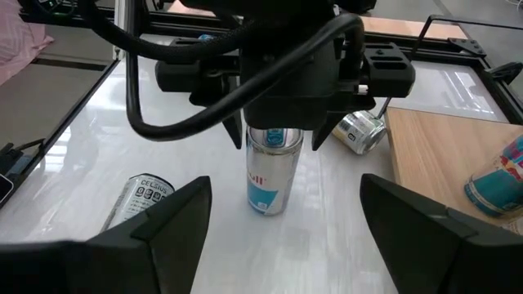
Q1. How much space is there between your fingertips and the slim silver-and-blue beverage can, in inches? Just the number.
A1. 5.9

